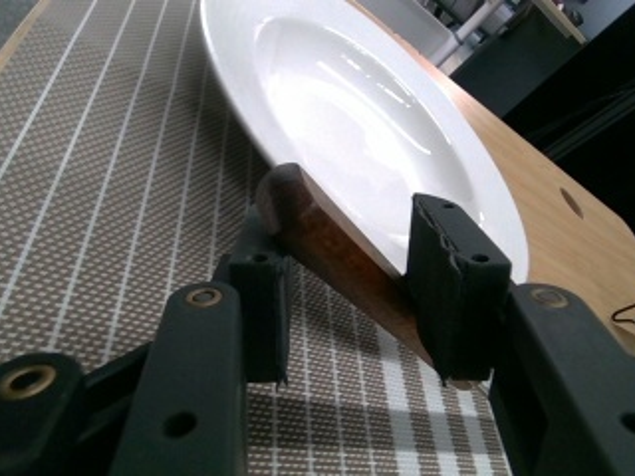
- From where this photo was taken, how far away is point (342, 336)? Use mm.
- About 166 mm.
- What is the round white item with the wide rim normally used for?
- Serving food
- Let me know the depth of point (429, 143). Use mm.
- About 280 mm.
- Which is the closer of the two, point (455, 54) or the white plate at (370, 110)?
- The white plate at (370, 110).
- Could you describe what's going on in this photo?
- A black two-fingered gripper is positioned around a dark brown wooden piece that looks like a handle. Behind it, a shiny white dish rests on a woven, striped mat on a light wooden table. The background holds some dark and grey objects that are hard to make out.
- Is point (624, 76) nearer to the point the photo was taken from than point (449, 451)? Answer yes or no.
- No.
